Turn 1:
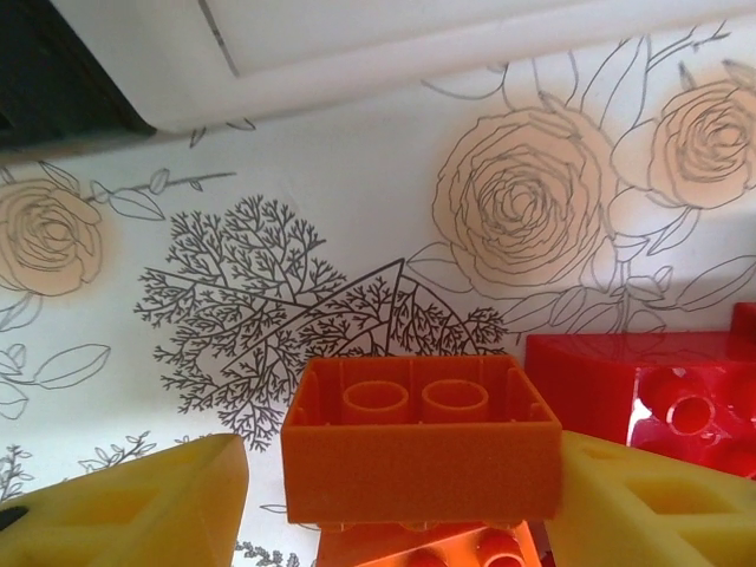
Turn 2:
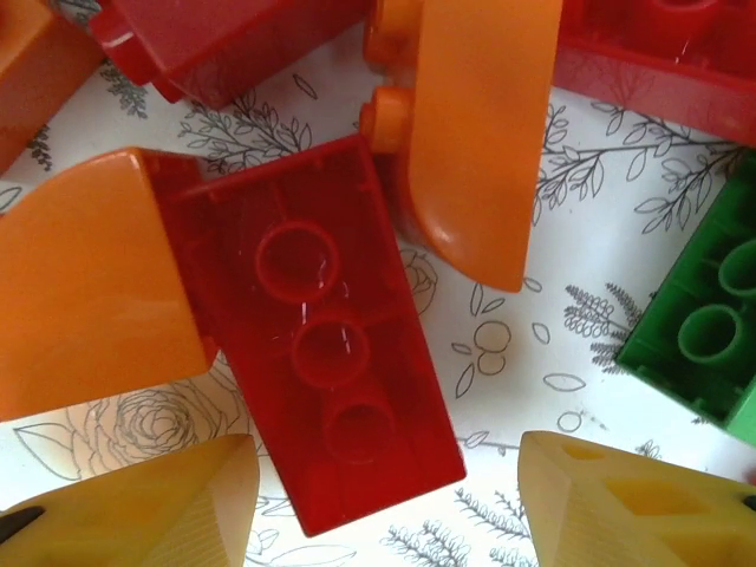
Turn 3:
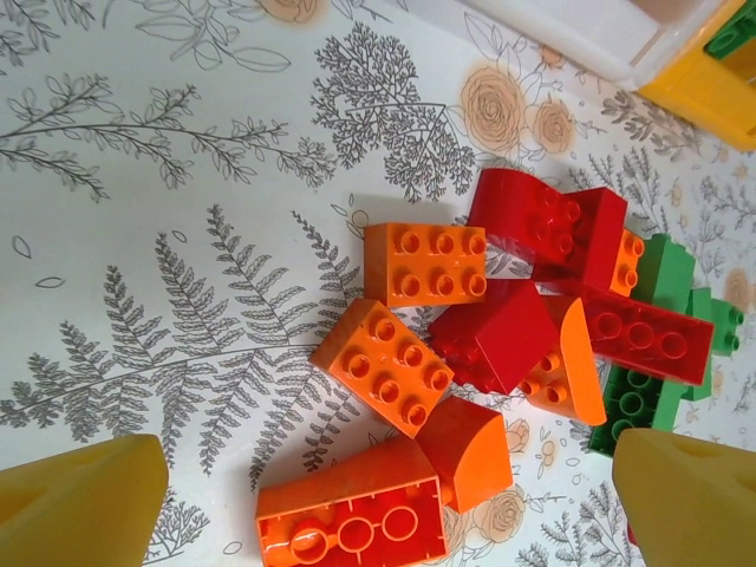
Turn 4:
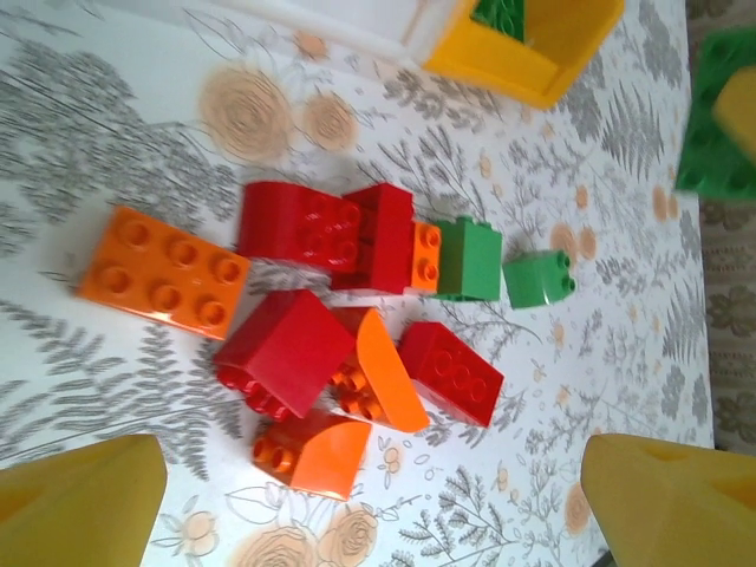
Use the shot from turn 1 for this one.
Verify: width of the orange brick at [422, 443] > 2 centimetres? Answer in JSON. {"result": true}
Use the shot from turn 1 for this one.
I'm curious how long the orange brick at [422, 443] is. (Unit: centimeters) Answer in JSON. {"result_cm": 4.8}
